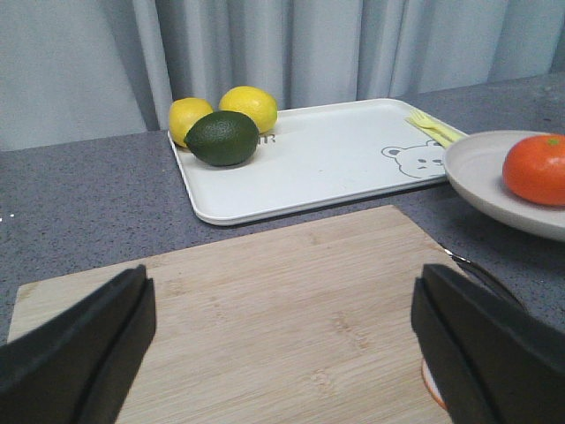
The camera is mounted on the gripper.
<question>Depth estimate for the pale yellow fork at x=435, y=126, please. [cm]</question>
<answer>61.1cm</answer>
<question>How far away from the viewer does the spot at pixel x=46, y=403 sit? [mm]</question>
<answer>68mm</answer>
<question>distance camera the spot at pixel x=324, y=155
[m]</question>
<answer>0.558m</answer>
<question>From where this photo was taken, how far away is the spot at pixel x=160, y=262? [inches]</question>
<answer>13.8in</answer>
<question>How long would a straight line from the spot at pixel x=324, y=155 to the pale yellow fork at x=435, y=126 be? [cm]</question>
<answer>17.5cm</answer>
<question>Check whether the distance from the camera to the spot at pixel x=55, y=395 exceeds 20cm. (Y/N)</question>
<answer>N</answer>
